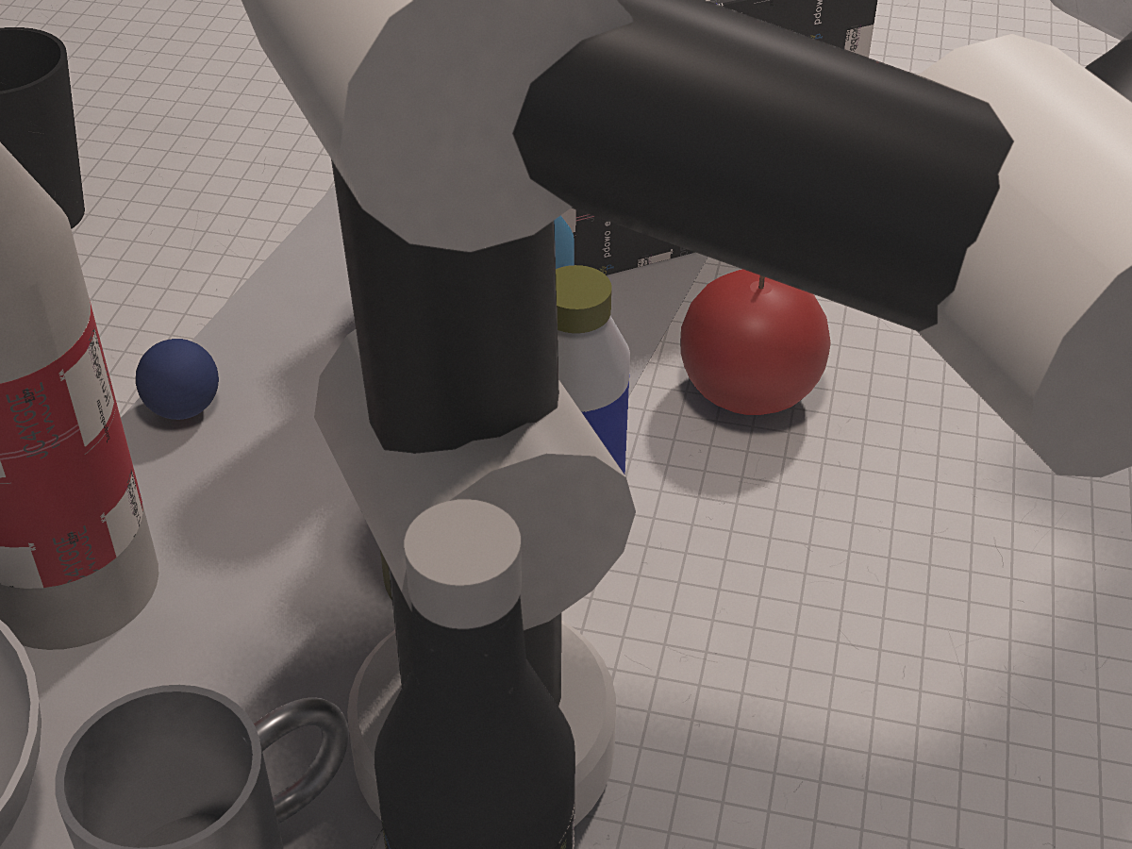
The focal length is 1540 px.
Q1. what is distance between the ball at (176, 378) and the bottle at (472, 701)
Don't use digits.
A1. Fifteen inches.

Q2. what is distance between the mug at (188, 772) and the spot at (624, 555)
Don't use digits.
A2. Nine inches.

Q3. what is distance between the spot at (723, 488) and the spot at (125, 608)
Don't use digits.
A3. Eleven inches.

Q4. what is distance between the spot at (312, 599) and the spot at (581, 213)
Don't use digits.
A4. Ten inches.

Q5. what is distance between the spot at (492, 448) and the spot at (180, 13)
Don't use digits.
A5. Twenty-eight inches.

Q6. Between the mug at (188, 772) and the spot at (180, 13), how much farther out is the latter? Don't use digits.
A6. Nineteen inches.

